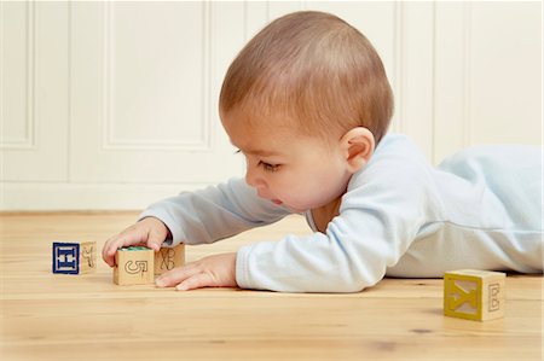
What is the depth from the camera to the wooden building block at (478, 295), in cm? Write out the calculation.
Edges: (443, 295), (504, 295)
True span across the line of sight: about 4.4 cm
Span in pixels = 504 - 443 = 61 px
Focal length: about 1380 px
Distance = focal length * true span / span in pixels = 1380 * 4.4 / 61 = 99.5 cm
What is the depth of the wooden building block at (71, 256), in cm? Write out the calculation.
Edges: (52, 258), (95, 258)
True span across the line of sight: about 3.7 cm
Span in pixels = 95 - 52 = 43 px
Distance = focal length * true span / span in pixels = 1380 * 3.7 / 43 = 118.7 cm
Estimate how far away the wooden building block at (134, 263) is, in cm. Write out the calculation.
Edges: (113, 268), (154, 268)
True span across the line of sight: about 3.3 cm
Span in pixels = 154 - 113 = 41 px
Distance = focal length * true span / span in pixels = 1380 * 3.3 / 41 = 111.1 cm
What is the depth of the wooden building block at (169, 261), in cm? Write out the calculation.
Edges: (183, 244), (156, 275)
True span across the line of sight: about 3.6 cm
Span in pixels = sqrt((183 - 156)^2 + (275 - 244)^2) = 41 px
Distance = focal length * true span / span in pixels = 1380 * 3.6 / 41 = 121.2 cm
